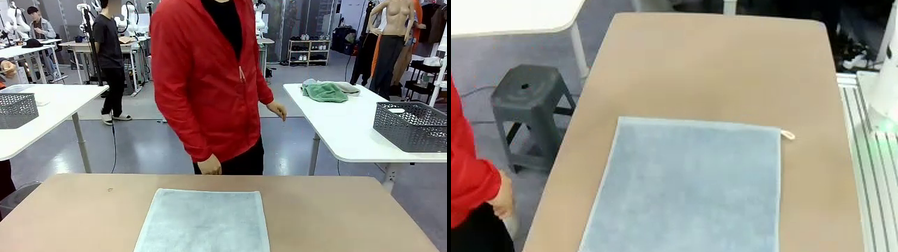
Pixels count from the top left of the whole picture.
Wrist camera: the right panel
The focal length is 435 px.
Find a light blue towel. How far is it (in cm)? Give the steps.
Pixel: (691, 199)
Endpoints: (598, 194), (780, 204)
Size in pixels = sqrt((780 - 598)^2 + (204 - 194)^2) = 182 px
Physical size ≈ 33.5 cm
Distance = focal length * physical size / size in pixels = 435 * 33.5 / 182 = 80.1 cm
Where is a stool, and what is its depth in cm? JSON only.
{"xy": [535, 91], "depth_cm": 166.9}
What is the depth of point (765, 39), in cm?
109.4
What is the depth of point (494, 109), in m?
1.668
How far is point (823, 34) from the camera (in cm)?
111.1
